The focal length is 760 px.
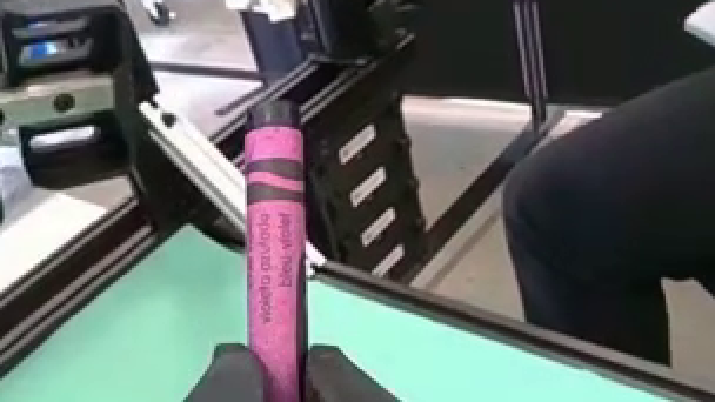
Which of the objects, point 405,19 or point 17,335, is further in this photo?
point 405,19

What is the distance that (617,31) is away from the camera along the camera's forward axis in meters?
1.77

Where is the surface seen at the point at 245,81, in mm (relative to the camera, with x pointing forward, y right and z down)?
(2583, -386, -403)

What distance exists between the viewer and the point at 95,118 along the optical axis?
9.47 inches

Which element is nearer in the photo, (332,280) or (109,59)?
(109,59)

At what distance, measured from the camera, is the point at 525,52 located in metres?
1.88

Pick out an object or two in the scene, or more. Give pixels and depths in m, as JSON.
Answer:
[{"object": "purple crayon", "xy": [274, 226], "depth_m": 0.100}]

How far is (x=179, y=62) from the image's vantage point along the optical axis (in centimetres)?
287.4

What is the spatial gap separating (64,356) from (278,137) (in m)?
0.38

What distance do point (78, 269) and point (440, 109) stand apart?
1768 millimetres

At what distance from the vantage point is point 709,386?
0.33 metres

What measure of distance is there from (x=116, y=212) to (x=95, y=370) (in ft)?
0.43

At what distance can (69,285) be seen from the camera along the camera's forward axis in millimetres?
473

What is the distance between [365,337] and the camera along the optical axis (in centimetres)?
39.9

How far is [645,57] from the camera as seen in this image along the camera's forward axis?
1.77 metres

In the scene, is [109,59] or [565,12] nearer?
[109,59]

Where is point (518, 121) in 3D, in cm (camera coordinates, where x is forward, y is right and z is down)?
(204.0, 38.9, -19.6)

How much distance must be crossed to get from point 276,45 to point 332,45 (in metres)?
1.77
